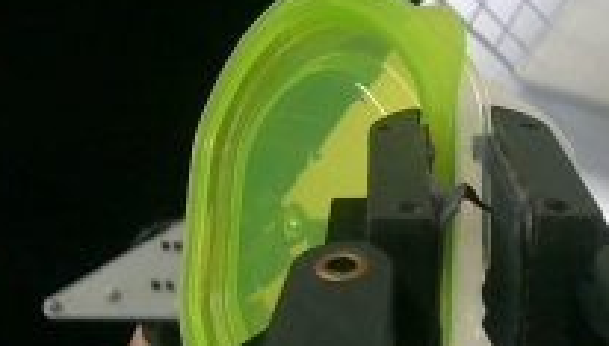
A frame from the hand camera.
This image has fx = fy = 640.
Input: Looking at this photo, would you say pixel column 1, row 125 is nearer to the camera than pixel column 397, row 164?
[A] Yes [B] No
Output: B
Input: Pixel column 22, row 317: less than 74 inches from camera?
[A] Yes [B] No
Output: A
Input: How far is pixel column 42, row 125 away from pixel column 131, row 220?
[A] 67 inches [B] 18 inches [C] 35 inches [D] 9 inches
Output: D
